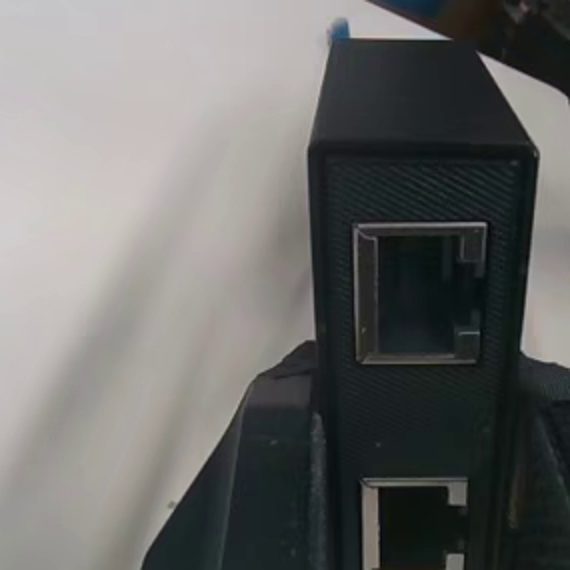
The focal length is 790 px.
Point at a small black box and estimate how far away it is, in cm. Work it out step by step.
Location: (425, 159)
Endpoints: (317, 329), (521, 329)
Size in the image = 521 - 317 = 204 px
Actual size ≈ 2.0 cm
Depth = focal length × actual size / size in the image = 790 × 2.0 / 204 = 7.7 cm
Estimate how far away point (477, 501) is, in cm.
8.4
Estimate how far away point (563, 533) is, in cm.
6.7
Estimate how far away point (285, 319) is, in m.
0.299
